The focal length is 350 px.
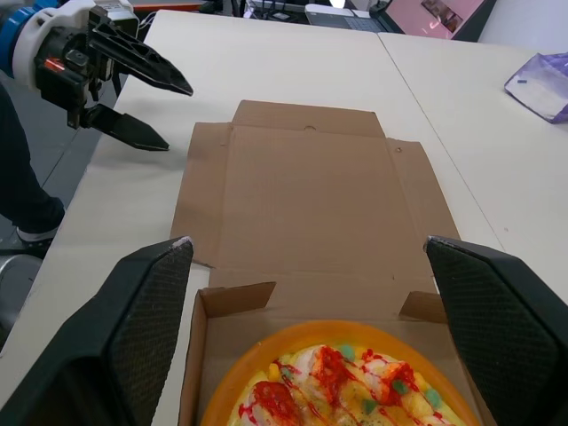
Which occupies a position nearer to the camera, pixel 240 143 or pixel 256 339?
pixel 256 339

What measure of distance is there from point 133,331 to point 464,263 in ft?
0.244

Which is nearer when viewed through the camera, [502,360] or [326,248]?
[502,360]

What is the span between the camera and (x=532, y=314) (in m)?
0.062

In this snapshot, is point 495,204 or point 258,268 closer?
point 258,268

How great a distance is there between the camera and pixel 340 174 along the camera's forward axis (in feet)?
1.183

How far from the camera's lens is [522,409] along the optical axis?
6.4 cm

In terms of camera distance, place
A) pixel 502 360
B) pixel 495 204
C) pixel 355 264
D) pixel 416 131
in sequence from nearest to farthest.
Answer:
pixel 502 360
pixel 355 264
pixel 495 204
pixel 416 131

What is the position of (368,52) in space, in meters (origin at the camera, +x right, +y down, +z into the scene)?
(0.144, -0.281, 0.596)

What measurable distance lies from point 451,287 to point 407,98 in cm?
46.5

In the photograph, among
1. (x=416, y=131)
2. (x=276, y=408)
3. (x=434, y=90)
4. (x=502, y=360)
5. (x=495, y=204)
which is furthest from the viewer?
(x=434, y=90)

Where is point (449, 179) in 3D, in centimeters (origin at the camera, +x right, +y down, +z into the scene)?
(18.0, -3.9, 37.8)

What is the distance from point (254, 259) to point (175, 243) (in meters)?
0.194

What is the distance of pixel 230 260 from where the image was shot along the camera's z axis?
27.7 cm

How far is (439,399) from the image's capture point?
0.215 m

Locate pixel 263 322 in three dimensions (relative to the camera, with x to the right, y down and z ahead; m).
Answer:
(-0.016, 0.076, 0.248)

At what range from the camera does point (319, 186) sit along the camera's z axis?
344mm

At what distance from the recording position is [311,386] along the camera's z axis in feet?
0.685

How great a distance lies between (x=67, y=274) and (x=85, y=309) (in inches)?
9.29

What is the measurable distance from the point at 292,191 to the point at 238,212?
0.059m

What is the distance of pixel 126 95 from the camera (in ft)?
1.340

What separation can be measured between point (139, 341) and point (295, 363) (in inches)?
6.80

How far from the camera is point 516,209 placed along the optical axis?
0.358 m
